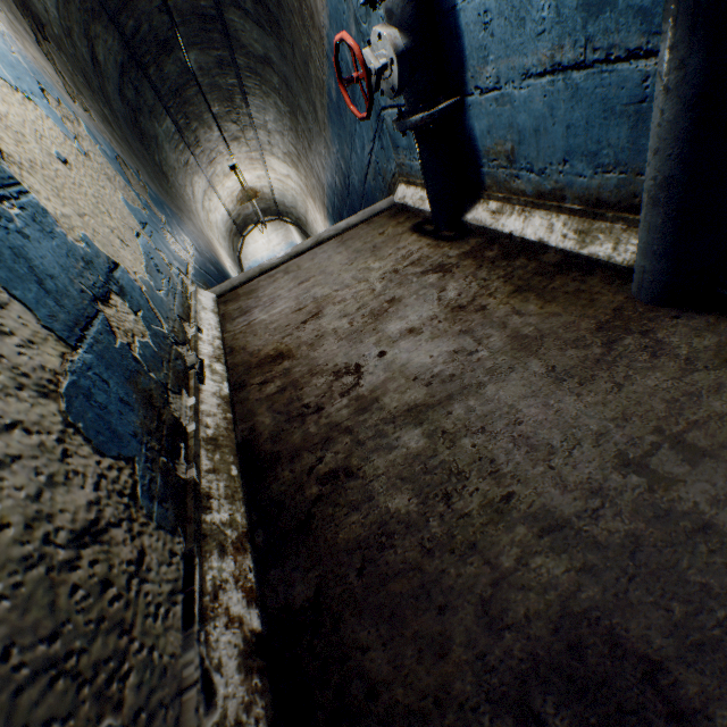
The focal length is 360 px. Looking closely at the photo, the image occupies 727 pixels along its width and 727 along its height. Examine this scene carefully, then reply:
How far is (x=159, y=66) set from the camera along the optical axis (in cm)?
346

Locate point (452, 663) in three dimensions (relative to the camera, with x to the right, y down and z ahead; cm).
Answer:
(17, 56, 68)

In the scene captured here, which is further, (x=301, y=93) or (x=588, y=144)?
(x=301, y=93)

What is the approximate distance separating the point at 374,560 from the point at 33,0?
145 inches

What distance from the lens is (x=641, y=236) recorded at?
1094 millimetres

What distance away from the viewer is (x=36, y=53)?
1966mm

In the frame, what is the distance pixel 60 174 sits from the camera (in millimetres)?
1384

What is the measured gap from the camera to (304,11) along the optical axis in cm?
273

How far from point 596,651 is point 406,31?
2.18 meters

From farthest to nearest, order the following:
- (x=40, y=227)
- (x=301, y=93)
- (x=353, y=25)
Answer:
(x=301, y=93) > (x=353, y=25) > (x=40, y=227)

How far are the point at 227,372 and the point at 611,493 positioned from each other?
1556 millimetres

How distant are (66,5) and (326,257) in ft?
8.24

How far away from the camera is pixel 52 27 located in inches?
95.0

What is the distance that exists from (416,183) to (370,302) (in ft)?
3.95

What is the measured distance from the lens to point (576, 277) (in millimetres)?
1399

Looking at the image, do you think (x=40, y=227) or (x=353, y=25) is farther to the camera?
(x=353, y=25)

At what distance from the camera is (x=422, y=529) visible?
2.91 feet

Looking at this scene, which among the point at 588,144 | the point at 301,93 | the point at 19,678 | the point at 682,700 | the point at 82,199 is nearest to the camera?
the point at 19,678

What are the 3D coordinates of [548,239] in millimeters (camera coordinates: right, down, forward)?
(801, -540, 1578)

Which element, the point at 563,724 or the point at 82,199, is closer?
the point at 563,724

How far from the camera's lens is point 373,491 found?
1015mm

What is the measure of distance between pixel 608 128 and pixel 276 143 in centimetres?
489

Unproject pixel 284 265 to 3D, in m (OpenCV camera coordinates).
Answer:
(-0.58, -0.73, 2.69)
